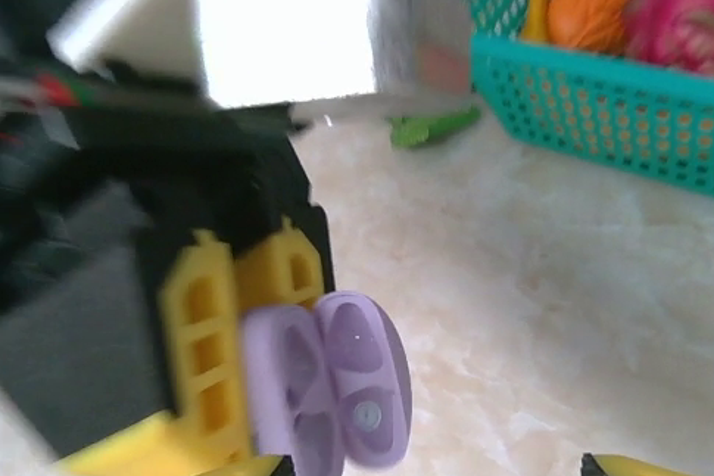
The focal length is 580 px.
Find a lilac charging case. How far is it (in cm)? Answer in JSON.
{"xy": [365, 354], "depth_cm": 14.7}
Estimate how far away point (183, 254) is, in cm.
11.6
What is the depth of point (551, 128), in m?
0.349
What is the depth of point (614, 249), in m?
0.330
